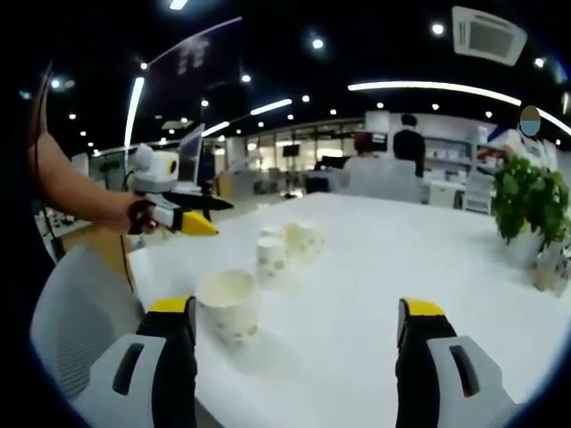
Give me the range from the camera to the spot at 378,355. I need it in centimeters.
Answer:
17 cm
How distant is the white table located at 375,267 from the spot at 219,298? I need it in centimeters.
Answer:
32 cm
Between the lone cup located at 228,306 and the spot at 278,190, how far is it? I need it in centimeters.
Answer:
602 cm
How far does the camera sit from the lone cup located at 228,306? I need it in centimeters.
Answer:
16 cm
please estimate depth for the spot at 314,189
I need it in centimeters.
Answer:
481 cm
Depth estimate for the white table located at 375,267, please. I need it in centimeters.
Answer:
38 cm
